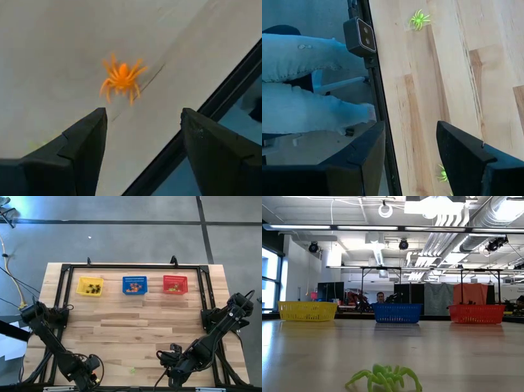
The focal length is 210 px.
Compared with the jaws, is the orange spider seen at [122, 80] on the left or the right?

Left

Teleop check — nudging the hand 2 cm forward, would it still be short of the orange spider seen at [122, 80]?

Yes

